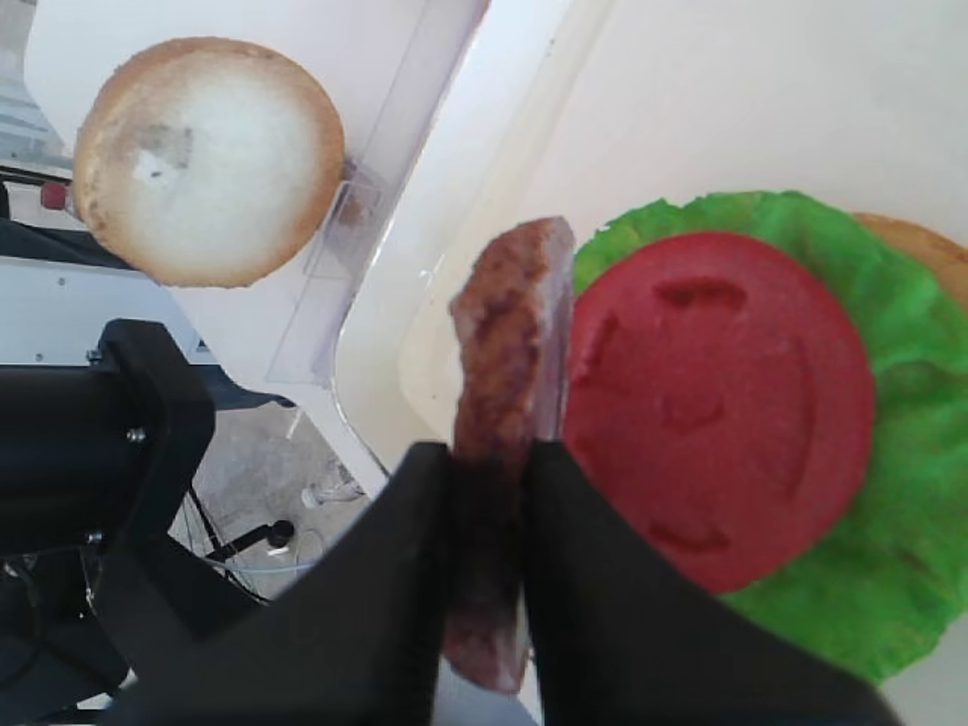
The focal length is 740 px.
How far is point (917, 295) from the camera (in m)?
0.15
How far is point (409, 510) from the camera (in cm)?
9.4
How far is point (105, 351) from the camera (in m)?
0.44
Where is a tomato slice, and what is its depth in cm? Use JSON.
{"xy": [723, 394], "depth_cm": 16.9}
